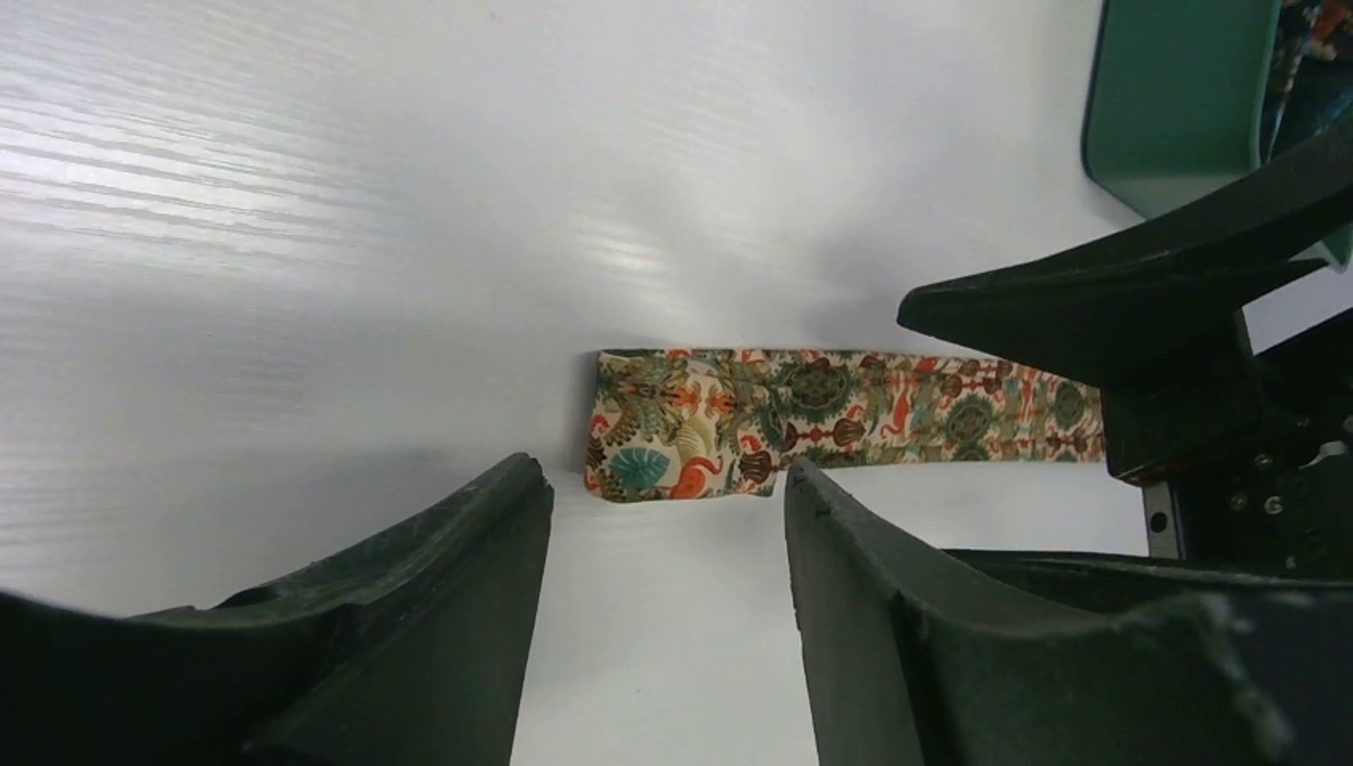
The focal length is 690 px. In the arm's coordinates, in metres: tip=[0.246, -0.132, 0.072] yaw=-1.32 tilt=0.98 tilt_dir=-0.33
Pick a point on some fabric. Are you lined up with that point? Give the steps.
Fabric: pixel (707, 414)
Where the gripper would land if it went straight down: (529, 427)
Offset right in the image ≈ 0.044 m
Offset up in the image ≈ 0.002 m
Image right, in the arm's axes = (cos(yaw), sin(yaw)) = (cos(-1.32), sin(-1.32)) = (0.248, -0.969)
Image up, in the arm's axes = (-sin(yaw), cos(yaw)) = (0.969, 0.248)
Move = offset right × image right + offset up × image up = 0.044 × (0.248, -0.969) + 0.002 × (0.969, 0.248) = (0.013, -0.042) m
Goal = tip + move = (0.246, -0.132) + (0.013, -0.042) = (0.259, -0.174) m
Distance to move = √(0.013² + (-0.042)²) = 0.044 m
Lined up (within 0.02 m)? 0.044 ≥ 0.02, so no
